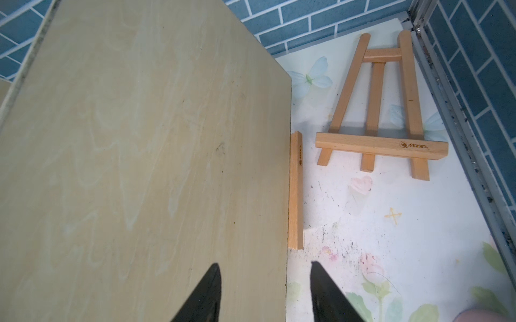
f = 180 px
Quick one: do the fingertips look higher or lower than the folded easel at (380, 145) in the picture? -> Lower
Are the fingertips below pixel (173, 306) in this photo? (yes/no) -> No
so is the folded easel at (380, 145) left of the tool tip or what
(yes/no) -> No
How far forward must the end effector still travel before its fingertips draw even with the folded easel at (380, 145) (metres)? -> About 0.225 metres
